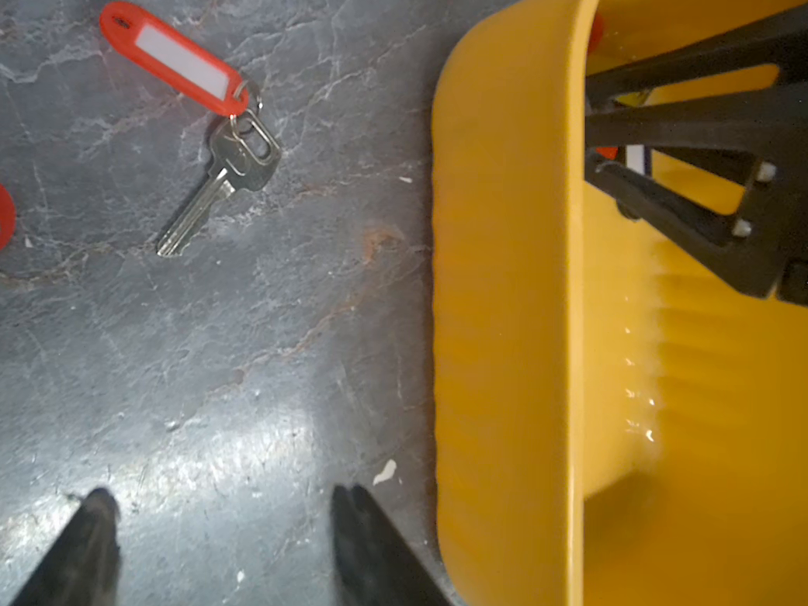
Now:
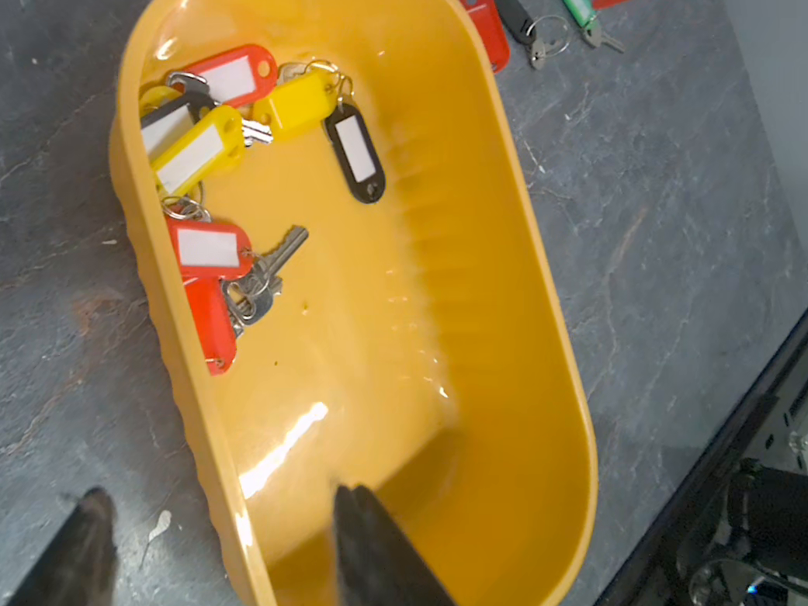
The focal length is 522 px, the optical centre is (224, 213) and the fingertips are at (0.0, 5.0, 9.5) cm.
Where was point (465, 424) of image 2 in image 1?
[661, 473]
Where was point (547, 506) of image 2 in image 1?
[767, 591]
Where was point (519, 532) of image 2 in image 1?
[723, 602]
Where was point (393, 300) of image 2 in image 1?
[617, 328]
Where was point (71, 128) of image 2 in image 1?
[400, 52]
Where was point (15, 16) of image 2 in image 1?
out of view
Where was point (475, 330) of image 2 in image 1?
[707, 382]
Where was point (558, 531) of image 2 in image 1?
out of view
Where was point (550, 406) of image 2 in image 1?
[795, 487]
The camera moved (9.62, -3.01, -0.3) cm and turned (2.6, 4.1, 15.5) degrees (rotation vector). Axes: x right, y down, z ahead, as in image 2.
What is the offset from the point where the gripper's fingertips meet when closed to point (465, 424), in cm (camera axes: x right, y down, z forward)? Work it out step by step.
Match in image 1: (661, 473)
Lens distortion: small
Corrected for the turn = (661, 473) rotated by (-2.6, -4.1, -15.5) degrees = (661, 369)
Disparity in x = 661 − 465 = 196 px
Pixels from centre = 661 − 224 = 437 px
Depth = (focal length × move right − pixels from centre × move ahead) ÷ disparity = (522 × 9.62 − 437 × (-0.3)) ÷ 196 = (5021.64 − (-131.1)) ÷ 196 = 5152.74 ÷ 196 = 26.3 cm
Right of the camera ≈ 12.2 cm
Down from the camera ≈ 10.0 cm
Offset = (right, down, depth) − fingertips = (12.2, 10.0, 26.3) − (0.0, 5.0, 9.5) = (12.2, 5.0, 16.8) cm
Between the fingers? no
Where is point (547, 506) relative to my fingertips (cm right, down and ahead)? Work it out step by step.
Match in image 1: (767, 591)
Lens distortion: small
Corrected for the turn = (767, 591) rotated by (-2.6, -4.1, -15.5) degrees = (785, 449)
Disparity in x = 785 − 547 = 238 px
Pixels from centre = 785 − 224 = 561 px
Depth = (focal length × move right − pixels from centre × move ahead) ÷ disparity = (522 × 9.62 − 561 × (-0.3)) ÷ 238 = (5021.64 − (-168.3)) ÷ 238 = 5189.94 ÷ 238 = 21.8 cm
Right of the camera ≈ 13.6 cm
Down from the camera ≈ 11.5 cm
Offset = (right, down, depth) − fingertips = (13.6, 11.5, 21.8) − (0.0, 5.0, 9.5) = (13.6, 6.5, 12.3) cm
Between the fingers? no
